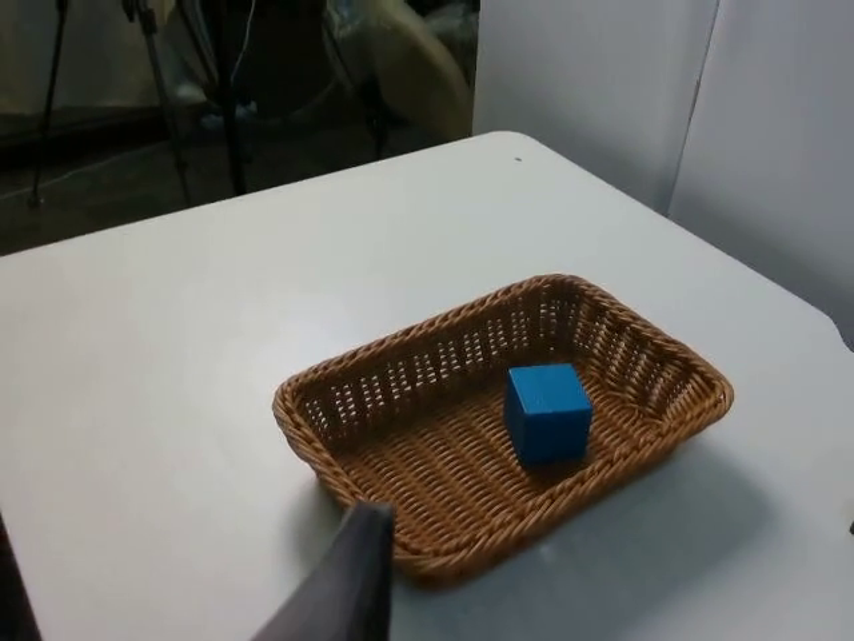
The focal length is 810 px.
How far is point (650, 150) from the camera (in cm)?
96.9
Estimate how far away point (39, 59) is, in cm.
246.5
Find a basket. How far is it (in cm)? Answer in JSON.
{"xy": [395, 423], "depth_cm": 62.5}
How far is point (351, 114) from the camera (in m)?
3.065
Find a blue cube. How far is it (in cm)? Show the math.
Pixel: (547, 403)
Opposite edges: (544, 366), (552, 462)
Size in pixels = √((552 − 544)² + (462 − 366)²) = 96 px
Real size ≈ 7.0 cm
Distance = focal length × real size / size in pixels = 810 × 7.0 / 96 = 59.1 cm
